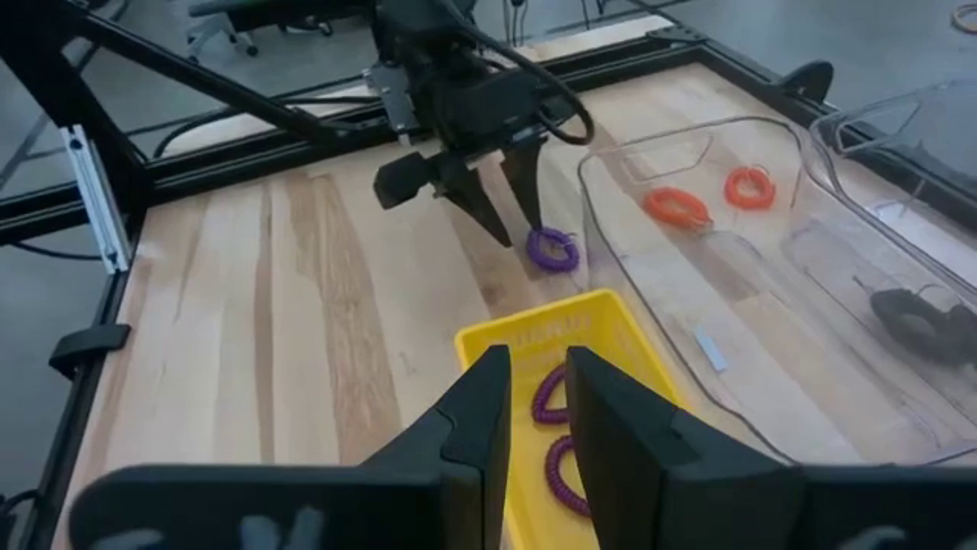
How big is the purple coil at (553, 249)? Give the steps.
True span: about 4.5 cm
Edge pixels: (527, 249), (577, 249)
Span in the image = 577 - 527 = 50 px
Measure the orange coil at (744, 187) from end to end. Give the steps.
True span: about 4.6 cm
Edge pixels: (724, 187), (774, 187)
Span in the image = 774 - 724 = 50 px
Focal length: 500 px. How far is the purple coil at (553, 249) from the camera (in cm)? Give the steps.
Distance = focal length * true span / span in the image = 500 * 4.5 / 50 = 45.0 cm
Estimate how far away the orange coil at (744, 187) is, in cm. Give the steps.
Distance = focal length * true span / span in the image = 500 * 4.6 / 50 = 46.0 cm
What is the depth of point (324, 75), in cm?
280.9
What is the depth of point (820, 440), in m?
0.306
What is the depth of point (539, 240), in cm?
45.6
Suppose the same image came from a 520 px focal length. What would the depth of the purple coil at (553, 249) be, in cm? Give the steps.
Distance = focal length * true span / span in the image = 520 * 4.5 / 50 = 46.8 cm
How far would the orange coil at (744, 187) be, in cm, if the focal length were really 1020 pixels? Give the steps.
Distance = focal length * true span / span in the image = 1020 * 4.6 / 50 = 93.8 cm
